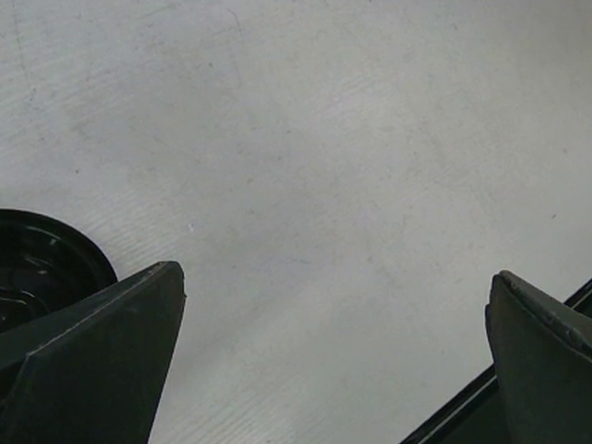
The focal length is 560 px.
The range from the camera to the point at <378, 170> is 0.383m.
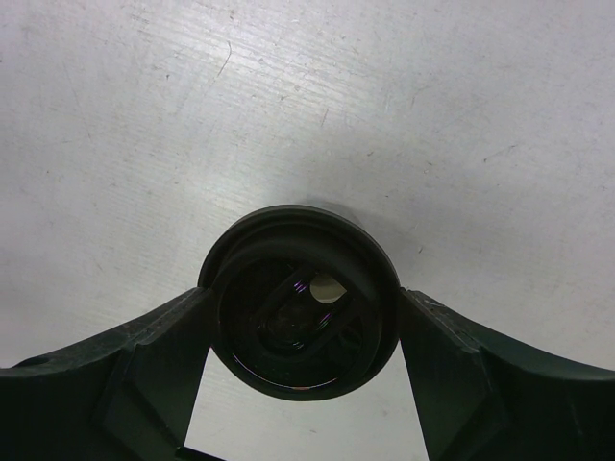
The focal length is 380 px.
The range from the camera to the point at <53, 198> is 0.256m.
